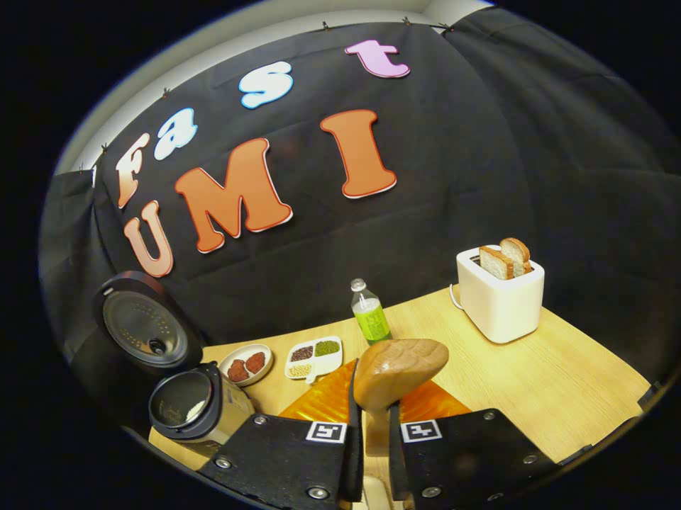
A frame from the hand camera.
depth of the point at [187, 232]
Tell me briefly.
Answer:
About 651 mm from the camera.
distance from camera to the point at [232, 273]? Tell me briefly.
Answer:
Depth: 698 mm.
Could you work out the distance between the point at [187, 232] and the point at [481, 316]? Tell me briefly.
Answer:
Around 890 mm.
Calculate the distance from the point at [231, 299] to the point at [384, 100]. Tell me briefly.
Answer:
About 896 mm, straight-line.
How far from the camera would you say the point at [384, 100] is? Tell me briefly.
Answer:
531 mm from the camera.
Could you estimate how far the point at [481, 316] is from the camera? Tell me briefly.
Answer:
The depth is 383 mm.
